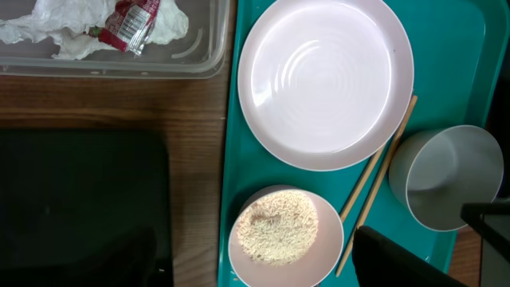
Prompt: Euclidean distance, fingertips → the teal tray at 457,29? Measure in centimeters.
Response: Looks like 34.2 cm.

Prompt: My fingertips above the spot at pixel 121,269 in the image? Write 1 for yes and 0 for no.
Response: 1.

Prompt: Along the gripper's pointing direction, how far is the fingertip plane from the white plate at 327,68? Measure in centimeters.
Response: Estimated 21.1 cm.

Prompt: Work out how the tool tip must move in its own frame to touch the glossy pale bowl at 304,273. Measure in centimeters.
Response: About 5.5 cm right, 18.5 cm down and 12.5 cm forward.

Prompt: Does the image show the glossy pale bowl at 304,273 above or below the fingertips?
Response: The glossy pale bowl at 304,273 appears below the fingertips in the image.

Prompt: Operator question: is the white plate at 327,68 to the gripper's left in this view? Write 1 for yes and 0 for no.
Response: 0

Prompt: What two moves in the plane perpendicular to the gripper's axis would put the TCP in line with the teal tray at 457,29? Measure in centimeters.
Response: Aligning the claw with the teal tray at 457,29 in the gripper's frame takes 22.8 cm right and 6.2 cm up.

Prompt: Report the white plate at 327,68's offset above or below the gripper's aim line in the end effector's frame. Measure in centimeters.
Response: Estimate: 2.4 cm up.

